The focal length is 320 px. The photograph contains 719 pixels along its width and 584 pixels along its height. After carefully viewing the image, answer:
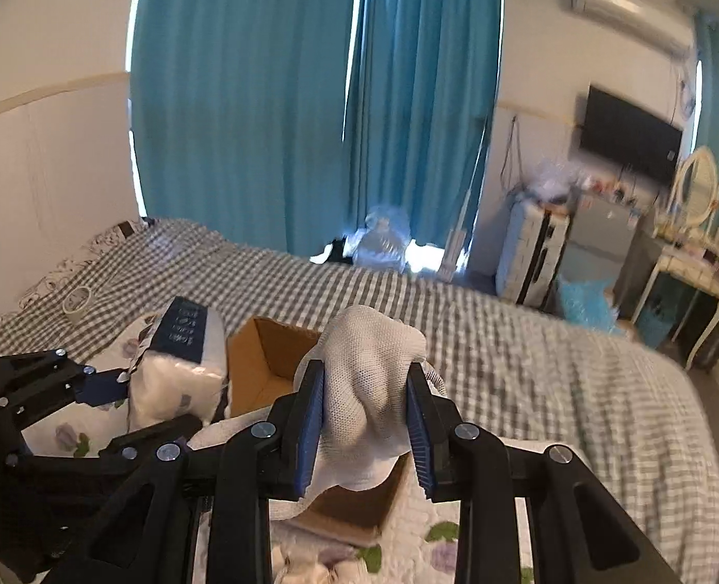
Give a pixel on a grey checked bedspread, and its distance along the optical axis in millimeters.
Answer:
[545, 354], 464 millimeters

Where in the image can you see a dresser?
(695, 261)

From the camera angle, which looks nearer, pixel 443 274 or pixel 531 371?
pixel 531 371

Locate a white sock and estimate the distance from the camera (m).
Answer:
[370, 380], 0.115 m

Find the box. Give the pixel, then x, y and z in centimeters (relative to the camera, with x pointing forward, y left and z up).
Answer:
[267, 370], at (40.7, 12.4, -10.5)

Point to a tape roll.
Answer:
(77, 301)

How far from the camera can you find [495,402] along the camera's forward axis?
15.36 inches

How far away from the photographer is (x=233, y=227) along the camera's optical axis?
4.297ft

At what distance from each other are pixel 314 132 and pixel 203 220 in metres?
0.87

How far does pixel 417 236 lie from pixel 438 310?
1796 millimetres

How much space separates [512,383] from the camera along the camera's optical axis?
41.1cm

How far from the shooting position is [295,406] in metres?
0.09

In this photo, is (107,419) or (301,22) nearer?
(107,419)

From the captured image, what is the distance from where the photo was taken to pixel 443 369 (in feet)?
1.43

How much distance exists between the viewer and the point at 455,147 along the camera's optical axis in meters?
1.86

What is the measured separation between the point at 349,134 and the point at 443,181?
2.362 feet

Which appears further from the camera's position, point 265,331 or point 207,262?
point 207,262

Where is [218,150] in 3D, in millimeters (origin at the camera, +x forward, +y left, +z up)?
(1080, 557, 556)

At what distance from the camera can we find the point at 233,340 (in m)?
0.33

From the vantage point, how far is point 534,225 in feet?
4.71

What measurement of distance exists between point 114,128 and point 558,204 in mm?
1903

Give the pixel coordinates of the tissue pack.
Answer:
(179, 370)

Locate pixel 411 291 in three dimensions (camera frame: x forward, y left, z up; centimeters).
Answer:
(56.4, -9.3, 0.0)
